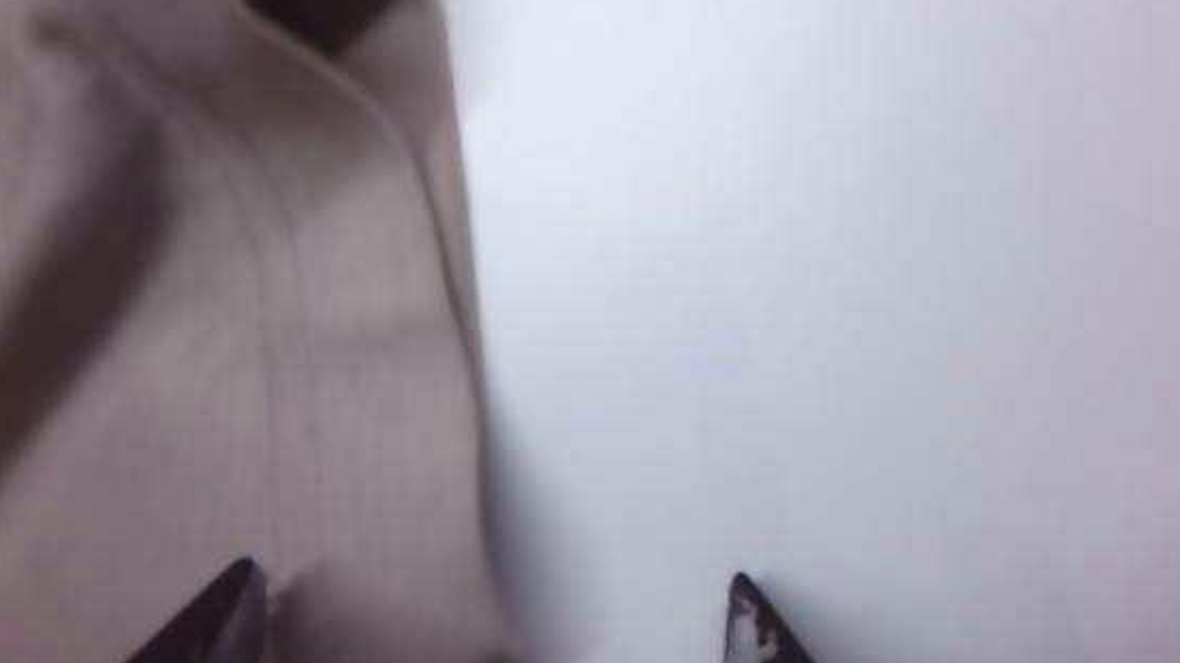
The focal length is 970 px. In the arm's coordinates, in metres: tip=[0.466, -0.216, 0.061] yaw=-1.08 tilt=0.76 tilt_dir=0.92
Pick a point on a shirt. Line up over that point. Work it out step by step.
Shirt: at (208, 321)
Going straight down, the gripper lands at: (566, 529)
Offset right in the image ≈ -0.047 m
Offset up in the image ≈ 0.023 m
Image right, in the arm's axes = (cos(yaw), sin(yaw)) = (cos(-1.08), sin(-1.08)) = (0.471, -0.882)
Image up, in the arm's axes = (-sin(yaw), cos(yaw)) = (0.882, 0.471)
Move = offset right × image right + offset up × image up = -0.047 × (0.471, -0.882) + 0.023 × (0.882, 0.471) = (-0.002, 0.052) m
New position = tip + move = (0.466, -0.216) + (-0.002, 0.052) = (0.464, -0.164) m
Length of the move = √((-0.002)² + 0.052²) = 0.052 m
Lined up to begin with (within 0.02 m)? 0.052 ≥ 0.02, so no
